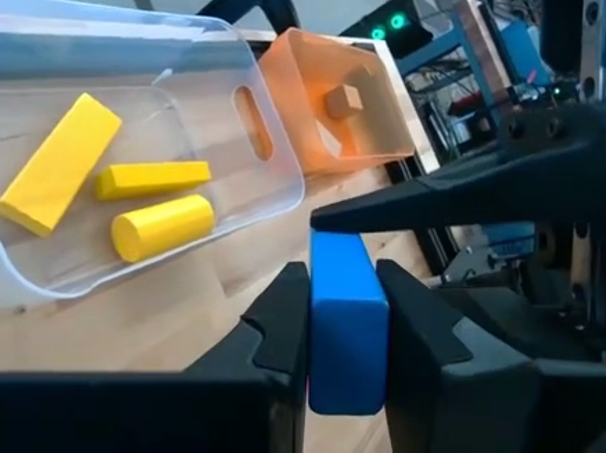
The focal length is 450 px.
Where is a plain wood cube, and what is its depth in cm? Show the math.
Location: (341, 100)
Edges: (326, 106), (359, 96)
Apparent size = sqrt((359 - 326)^2 + (106 - 96)^2) = 34 px
Real size: about 4.3 cm
Depth = focal length * real size / apparent size = 450 * 4.3 / 34 = 56.9 cm
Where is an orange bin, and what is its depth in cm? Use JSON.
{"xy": [387, 129], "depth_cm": 53.8}
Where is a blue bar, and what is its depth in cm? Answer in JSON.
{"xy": [347, 317], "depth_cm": 7.9}
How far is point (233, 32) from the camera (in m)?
0.306
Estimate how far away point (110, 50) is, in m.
0.290
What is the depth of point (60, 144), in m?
0.258
